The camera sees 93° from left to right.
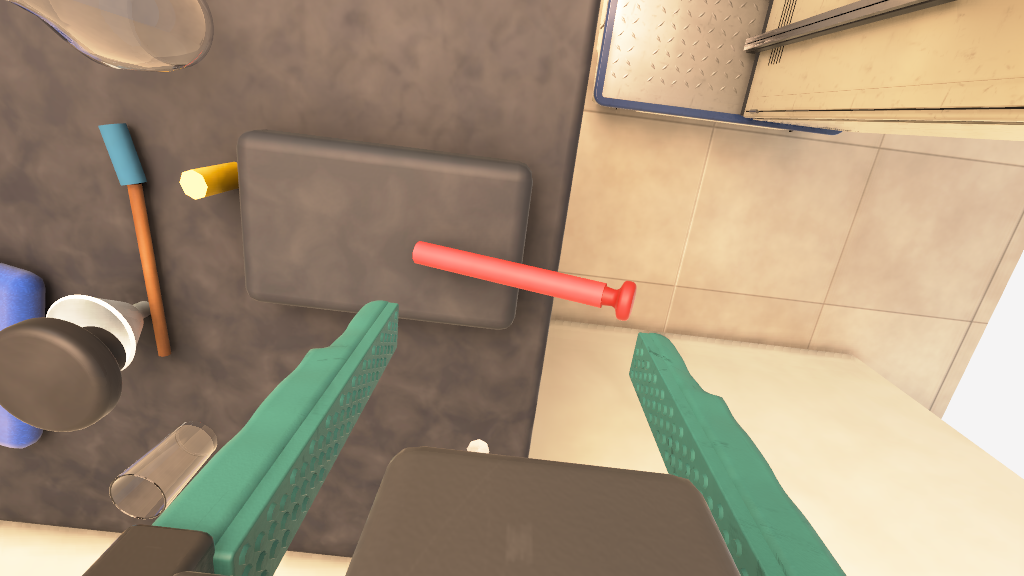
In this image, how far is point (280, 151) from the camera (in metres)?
0.415

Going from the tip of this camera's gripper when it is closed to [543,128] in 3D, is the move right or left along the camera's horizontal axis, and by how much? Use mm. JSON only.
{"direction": "right", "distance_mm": 28}

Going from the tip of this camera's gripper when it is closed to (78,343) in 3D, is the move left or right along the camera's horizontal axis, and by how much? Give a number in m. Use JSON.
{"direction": "left", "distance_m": 0.167}

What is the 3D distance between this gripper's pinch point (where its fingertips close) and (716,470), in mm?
81

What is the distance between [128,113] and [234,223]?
0.131 meters

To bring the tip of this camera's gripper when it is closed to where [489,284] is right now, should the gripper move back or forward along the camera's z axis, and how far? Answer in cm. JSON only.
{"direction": "forward", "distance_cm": 28.3}

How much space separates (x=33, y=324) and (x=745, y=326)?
1.575m

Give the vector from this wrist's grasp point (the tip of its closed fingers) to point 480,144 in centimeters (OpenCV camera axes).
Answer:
(-3.1, -15.2, 29.0)

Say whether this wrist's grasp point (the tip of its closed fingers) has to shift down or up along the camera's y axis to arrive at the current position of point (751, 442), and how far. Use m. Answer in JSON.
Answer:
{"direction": "down", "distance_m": 0.018}

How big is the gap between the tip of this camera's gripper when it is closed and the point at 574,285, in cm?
20.4

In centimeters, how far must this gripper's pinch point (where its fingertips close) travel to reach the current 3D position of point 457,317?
30.0

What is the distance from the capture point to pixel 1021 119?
49.0 centimetres

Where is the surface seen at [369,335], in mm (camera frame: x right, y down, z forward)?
(-41, 14, 139)

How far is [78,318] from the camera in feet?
1.544

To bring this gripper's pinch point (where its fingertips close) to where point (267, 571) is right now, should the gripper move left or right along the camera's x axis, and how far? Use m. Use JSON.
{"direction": "left", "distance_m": 0.042}

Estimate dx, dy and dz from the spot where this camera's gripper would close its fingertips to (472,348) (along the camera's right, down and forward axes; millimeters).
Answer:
(-44, 48, 361)

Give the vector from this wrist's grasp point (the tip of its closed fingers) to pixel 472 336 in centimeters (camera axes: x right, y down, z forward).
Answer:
(-4.4, 3.4, 35.6)

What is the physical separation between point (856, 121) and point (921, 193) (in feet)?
2.743

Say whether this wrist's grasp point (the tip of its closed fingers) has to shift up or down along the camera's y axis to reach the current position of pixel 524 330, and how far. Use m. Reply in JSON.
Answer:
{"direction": "down", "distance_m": 0.028}

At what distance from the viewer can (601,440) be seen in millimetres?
944
